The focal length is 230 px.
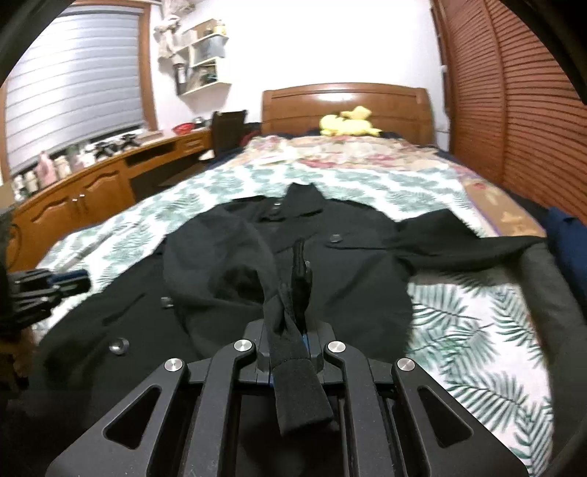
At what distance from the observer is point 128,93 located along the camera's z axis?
1.25 meters

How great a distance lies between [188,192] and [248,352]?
0.83 m

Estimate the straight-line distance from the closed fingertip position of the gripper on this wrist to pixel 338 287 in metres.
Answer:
0.16

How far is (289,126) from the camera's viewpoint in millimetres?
1740

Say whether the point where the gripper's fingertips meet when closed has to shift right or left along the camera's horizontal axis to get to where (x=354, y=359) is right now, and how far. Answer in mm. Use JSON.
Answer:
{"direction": "right", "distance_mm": 23}

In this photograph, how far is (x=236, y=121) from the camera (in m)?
1.45

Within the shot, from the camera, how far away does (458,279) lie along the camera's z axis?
260mm

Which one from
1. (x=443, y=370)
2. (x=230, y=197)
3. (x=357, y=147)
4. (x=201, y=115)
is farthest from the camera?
(x=201, y=115)

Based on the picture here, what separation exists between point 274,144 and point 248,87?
2.770 ft

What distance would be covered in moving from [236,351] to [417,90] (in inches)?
81.93

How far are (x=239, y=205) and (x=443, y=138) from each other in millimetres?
1900

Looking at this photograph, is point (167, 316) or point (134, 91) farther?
point (134, 91)

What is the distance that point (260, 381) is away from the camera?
65 millimetres

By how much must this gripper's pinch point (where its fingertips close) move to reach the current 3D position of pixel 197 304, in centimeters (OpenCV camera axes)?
(-9.9, 3.0, 9.7)

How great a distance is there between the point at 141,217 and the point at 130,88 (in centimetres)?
166.8

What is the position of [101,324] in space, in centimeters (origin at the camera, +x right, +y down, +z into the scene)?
(-25.7, 11.2, 21.7)

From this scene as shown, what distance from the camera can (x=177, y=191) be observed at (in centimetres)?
83.9

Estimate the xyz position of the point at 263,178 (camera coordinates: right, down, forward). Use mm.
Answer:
(-88, -241, 809)

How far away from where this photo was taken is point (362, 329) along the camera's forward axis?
20.5 centimetres

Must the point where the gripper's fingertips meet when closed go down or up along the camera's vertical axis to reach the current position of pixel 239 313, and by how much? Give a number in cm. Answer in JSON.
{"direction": "down", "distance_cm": 3.0}

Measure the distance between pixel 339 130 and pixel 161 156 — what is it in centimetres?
130.8

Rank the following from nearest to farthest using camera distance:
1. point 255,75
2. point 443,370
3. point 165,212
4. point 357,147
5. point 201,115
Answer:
1. point 443,370
2. point 165,212
3. point 357,147
4. point 255,75
5. point 201,115

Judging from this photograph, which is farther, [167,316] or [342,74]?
[342,74]

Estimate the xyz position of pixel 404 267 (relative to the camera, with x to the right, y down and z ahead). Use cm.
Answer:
(16.5, 3.4, 28.6)

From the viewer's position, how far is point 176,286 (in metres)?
0.25

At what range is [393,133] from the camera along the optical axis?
137.3cm

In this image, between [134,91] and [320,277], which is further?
[134,91]
